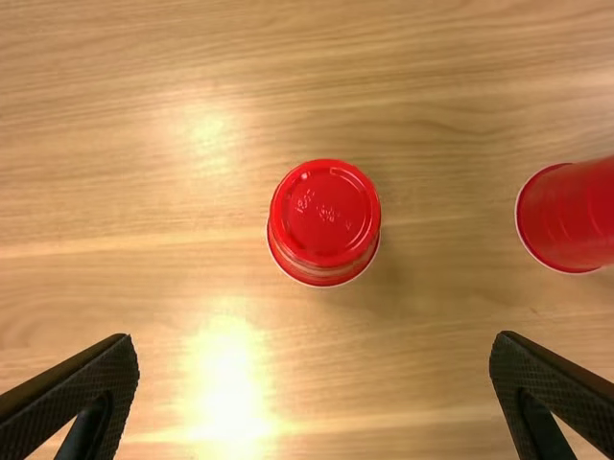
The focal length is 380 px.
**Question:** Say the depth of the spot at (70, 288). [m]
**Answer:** 0.32

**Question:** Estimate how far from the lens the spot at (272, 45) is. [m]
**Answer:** 0.34

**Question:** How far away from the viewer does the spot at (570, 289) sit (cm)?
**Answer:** 31

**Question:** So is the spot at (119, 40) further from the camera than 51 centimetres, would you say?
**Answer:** no

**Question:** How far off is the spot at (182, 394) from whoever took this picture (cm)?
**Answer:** 31

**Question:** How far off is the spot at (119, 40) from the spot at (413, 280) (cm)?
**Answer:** 34

